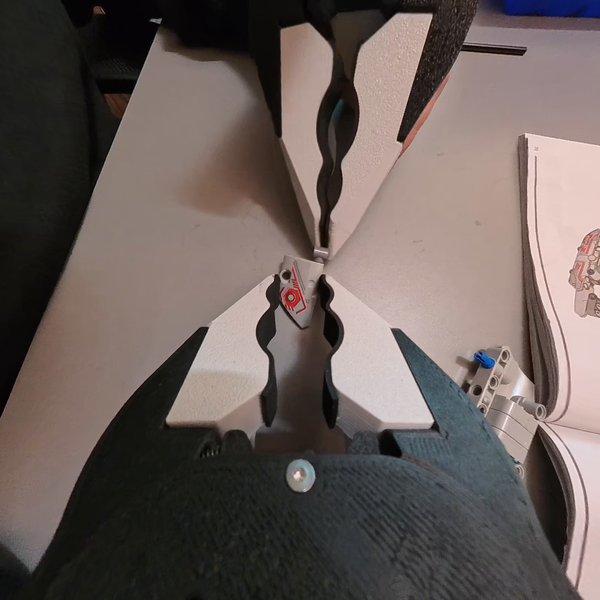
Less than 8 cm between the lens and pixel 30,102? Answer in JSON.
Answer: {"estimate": false}
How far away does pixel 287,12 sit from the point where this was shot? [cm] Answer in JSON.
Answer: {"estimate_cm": 10.7}
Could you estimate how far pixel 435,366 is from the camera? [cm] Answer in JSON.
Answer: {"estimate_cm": 7.8}
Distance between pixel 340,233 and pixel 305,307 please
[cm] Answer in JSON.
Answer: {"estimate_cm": 4.5}
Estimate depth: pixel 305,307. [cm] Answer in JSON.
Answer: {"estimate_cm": 14.4}
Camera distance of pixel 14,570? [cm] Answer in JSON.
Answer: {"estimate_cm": 11.7}
